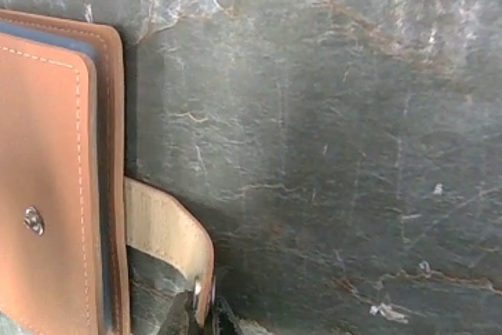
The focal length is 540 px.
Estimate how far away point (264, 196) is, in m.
0.128
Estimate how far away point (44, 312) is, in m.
0.178
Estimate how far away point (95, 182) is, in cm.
14.1
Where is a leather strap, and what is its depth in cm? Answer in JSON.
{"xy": [163, 229], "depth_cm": 15.3}
